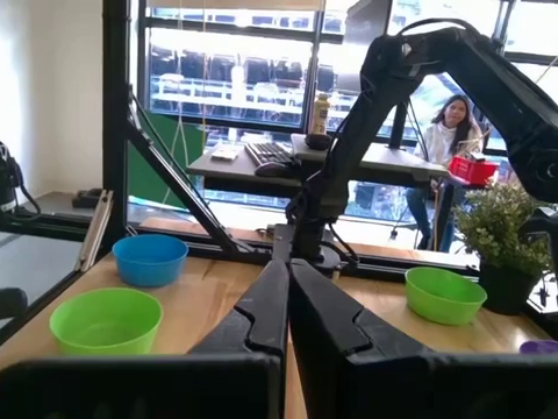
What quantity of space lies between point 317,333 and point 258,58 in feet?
11.43

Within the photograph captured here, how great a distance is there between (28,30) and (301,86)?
2.31 m

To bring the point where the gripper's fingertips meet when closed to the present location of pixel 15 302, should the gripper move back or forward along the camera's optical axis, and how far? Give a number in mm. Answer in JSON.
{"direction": "forward", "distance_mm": 274}

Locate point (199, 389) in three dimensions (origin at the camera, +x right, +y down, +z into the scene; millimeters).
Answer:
(-7, 17, 34)

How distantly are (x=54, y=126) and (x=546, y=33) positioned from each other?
14.320 feet

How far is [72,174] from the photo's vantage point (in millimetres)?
3372

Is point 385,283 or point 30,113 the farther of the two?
point 30,113

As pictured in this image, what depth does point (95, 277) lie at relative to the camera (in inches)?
22.50

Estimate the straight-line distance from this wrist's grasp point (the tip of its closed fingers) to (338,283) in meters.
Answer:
0.58

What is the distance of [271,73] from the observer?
130.43 inches

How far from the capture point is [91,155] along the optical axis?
332.1 centimetres

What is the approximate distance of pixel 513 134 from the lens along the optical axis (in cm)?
36.3

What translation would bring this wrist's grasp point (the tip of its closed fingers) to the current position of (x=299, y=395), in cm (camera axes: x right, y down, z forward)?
(1.8, 17.8, 29.0)

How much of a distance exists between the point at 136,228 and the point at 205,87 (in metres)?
2.90

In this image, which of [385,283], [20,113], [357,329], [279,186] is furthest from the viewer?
[20,113]

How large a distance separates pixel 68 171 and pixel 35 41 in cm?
112.1

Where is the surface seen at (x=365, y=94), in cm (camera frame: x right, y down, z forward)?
(11.6, -15.5, 51.8)

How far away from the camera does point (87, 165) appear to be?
3.35 metres

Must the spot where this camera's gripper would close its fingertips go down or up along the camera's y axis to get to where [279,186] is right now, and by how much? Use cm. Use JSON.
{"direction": "up", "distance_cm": 8.7}

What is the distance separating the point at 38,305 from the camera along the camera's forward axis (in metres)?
0.48

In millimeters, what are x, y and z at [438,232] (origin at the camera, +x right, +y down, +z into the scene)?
(1054, 150, 2561)

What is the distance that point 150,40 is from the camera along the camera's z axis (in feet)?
10.81

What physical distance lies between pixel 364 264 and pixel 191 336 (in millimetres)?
381

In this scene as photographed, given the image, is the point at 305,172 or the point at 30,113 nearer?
the point at 305,172

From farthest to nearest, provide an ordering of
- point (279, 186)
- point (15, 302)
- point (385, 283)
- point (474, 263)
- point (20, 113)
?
point (20, 113)
point (279, 186)
point (474, 263)
point (385, 283)
point (15, 302)

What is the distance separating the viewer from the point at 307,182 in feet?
2.15

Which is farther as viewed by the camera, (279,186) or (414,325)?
(279,186)
